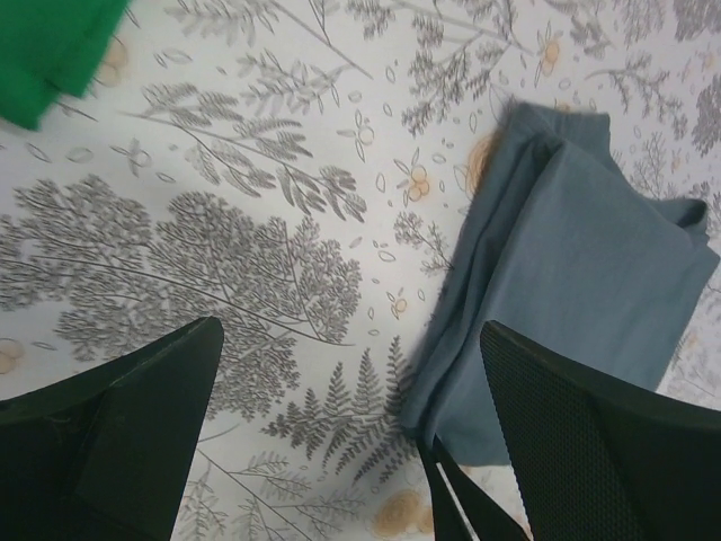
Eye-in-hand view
The side offset from the fingertips to the bright green t-shirt at (51, 45) works out to 9 centimetres to the left.
The gap from the gripper tips to the slate-blue t-shirt at (575, 271) is around 18 centimetres.
Along the tool axis, the bright green t-shirt at (51, 45) sits beyond the tool tip by 5 centimetres.
